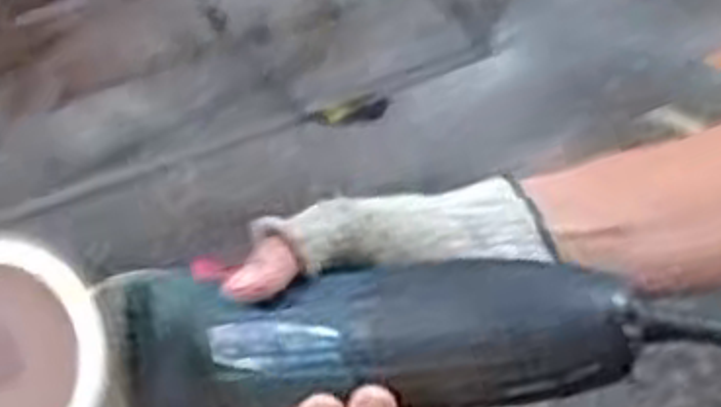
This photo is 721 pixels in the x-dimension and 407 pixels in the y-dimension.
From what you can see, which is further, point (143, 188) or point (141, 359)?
point (143, 188)

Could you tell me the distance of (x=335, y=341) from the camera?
529 mm

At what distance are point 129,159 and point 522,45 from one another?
548 millimetres

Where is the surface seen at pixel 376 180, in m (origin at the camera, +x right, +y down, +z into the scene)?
(0.019, -0.028, 1.745)

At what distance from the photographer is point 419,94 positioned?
1.812 m

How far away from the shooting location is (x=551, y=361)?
0.513 m

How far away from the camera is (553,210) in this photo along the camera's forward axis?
56.9 centimetres

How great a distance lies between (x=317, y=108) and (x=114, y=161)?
273 millimetres

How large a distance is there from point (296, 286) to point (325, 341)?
0.086ft

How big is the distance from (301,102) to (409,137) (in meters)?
0.147

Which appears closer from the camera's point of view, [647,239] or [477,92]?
[647,239]

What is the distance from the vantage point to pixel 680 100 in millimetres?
1830

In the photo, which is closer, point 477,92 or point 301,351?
point 301,351

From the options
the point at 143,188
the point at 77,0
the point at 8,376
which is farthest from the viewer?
the point at 77,0

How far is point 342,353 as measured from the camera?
1.730ft

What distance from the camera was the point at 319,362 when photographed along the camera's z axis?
20.86 inches

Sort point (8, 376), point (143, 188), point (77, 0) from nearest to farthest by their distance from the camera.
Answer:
point (8, 376)
point (143, 188)
point (77, 0)

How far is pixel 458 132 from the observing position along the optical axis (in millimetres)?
1796

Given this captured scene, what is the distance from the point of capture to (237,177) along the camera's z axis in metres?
1.730

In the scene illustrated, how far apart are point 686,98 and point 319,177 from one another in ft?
1.590

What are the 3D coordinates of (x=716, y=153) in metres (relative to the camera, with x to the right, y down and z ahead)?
(0.137, -0.020, 0.557)

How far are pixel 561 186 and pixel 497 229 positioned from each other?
34 mm

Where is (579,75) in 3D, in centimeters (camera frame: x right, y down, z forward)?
(28.4, -16.8, 184.7)
